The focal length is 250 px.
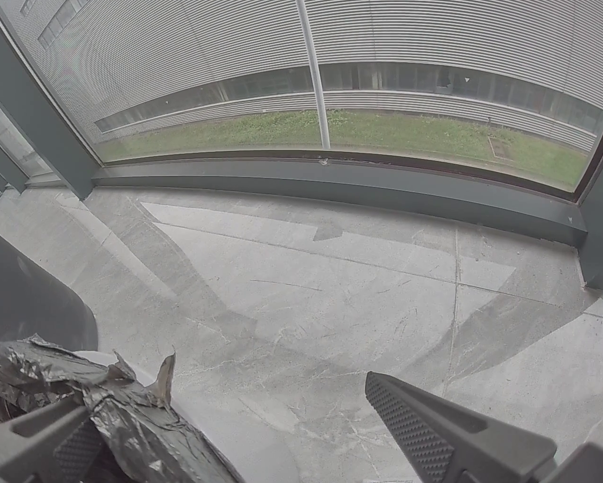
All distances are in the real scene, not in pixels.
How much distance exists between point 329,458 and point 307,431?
42 millimetres

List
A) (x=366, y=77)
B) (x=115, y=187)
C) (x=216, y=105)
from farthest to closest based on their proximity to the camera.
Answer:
(x=115, y=187), (x=216, y=105), (x=366, y=77)

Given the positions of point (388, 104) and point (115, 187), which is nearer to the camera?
point (388, 104)

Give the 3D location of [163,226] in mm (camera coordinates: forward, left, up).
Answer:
(528, 326, 39)

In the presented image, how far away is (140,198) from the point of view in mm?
628

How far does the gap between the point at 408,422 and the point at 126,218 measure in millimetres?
742

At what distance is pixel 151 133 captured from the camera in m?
0.57

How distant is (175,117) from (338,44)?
40.5cm

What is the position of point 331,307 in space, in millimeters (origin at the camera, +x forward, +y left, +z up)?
(358, -45, -95)

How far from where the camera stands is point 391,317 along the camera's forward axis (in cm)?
33.7

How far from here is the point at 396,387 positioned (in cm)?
7.9

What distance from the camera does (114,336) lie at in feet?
1.17

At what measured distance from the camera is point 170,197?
1.950ft

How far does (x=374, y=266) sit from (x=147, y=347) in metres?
0.40

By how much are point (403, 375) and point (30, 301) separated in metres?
0.53

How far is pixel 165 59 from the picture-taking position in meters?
0.39

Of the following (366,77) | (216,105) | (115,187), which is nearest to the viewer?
(366,77)

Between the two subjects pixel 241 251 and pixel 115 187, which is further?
pixel 115 187

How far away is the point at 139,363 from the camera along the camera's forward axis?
32.4cm

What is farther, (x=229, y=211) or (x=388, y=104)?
(x=229, y=211)

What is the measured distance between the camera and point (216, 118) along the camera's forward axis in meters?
0.49

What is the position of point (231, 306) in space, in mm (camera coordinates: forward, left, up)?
(377, 110, -105)

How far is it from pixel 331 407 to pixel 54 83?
1094 millimetres
